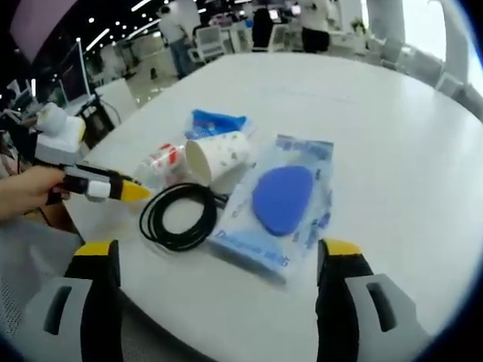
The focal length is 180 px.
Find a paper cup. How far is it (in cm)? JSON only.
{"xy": [211, 155], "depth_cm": 23.2}
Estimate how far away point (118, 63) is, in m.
3.82
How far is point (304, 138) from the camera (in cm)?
30.3
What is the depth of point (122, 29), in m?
3.46
